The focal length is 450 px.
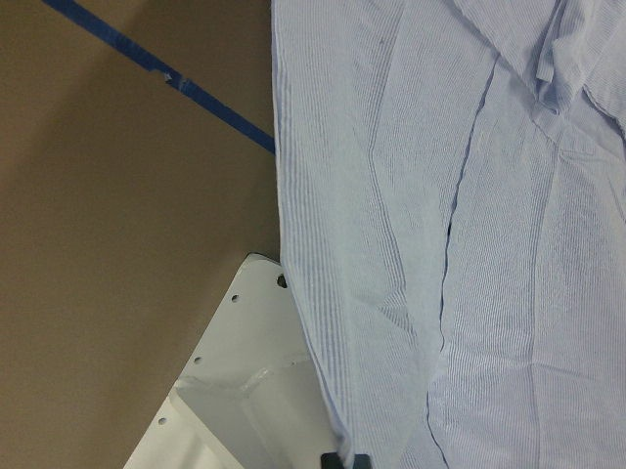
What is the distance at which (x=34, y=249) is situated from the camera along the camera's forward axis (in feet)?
0.95

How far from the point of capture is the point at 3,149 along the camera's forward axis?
26.3cm

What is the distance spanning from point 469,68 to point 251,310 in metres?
0.28

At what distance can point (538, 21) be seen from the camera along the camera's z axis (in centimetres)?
42.6

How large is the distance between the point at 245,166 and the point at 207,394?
19.1 centimetres

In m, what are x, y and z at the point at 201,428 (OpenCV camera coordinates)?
(-0.086, 0.147, 0.348)

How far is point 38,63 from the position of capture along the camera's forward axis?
10.12 inches

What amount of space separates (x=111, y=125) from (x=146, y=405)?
0.22 metres

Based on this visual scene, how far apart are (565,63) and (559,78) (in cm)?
1.4

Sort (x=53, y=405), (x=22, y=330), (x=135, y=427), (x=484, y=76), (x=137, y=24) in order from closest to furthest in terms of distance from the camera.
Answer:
(x=137, y=24)
(x=22, y=330)
(x=53, y=405)
(x=135, y=427)
(x=484, y=76)

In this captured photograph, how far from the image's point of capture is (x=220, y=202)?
0.34 meters

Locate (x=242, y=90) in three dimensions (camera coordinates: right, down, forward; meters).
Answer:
(-0.051, -0.104, 0.323)

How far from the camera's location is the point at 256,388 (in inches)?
16.10

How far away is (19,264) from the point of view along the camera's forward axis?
287 mm

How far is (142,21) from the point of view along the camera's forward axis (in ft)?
0.91

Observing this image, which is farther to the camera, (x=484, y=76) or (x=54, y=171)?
(x=484, y=76)

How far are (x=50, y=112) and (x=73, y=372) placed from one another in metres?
0.18

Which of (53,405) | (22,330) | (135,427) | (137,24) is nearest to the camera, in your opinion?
(137,24)

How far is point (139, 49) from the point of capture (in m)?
0.28

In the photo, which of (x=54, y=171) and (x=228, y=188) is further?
(x=228, y=188)

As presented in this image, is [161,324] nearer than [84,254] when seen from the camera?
No

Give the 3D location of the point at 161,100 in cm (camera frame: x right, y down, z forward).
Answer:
(-9.9, -9.0, 29.7)

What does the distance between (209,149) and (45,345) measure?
0.578 feet
